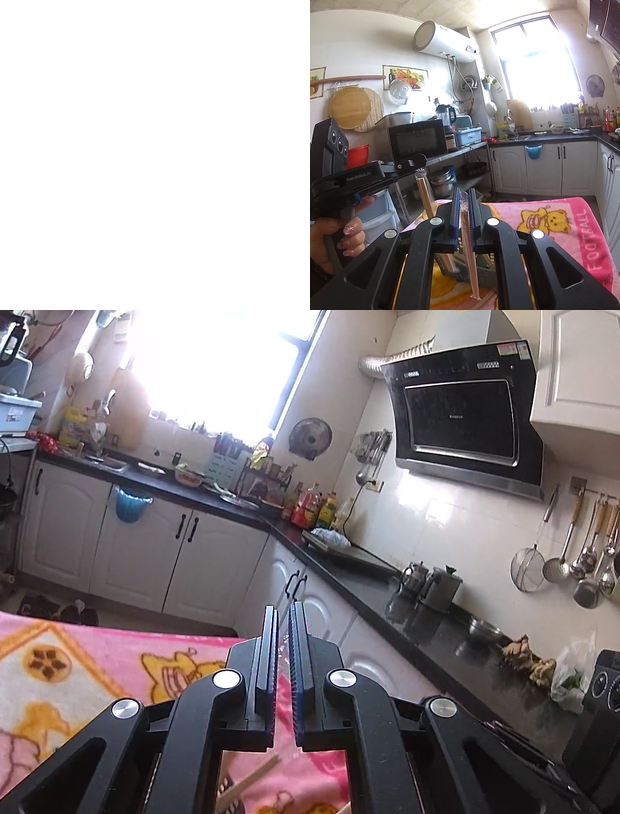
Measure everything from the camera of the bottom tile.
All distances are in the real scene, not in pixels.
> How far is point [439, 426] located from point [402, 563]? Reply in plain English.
Close to 70 cm.
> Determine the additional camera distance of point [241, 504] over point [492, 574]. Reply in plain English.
by 58 cm
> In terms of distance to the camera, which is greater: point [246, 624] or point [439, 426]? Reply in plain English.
Point [246, 624].
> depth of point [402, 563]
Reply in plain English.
Looks like 159 cm.
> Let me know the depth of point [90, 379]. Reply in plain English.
It's about 134 cm away.
